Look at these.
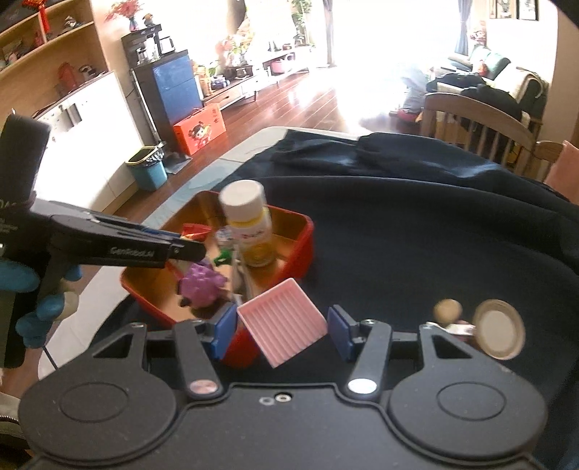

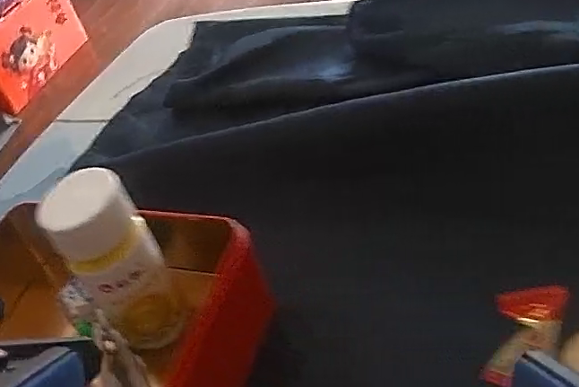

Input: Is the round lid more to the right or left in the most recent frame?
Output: left
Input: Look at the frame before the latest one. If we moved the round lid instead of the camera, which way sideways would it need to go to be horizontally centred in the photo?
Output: left
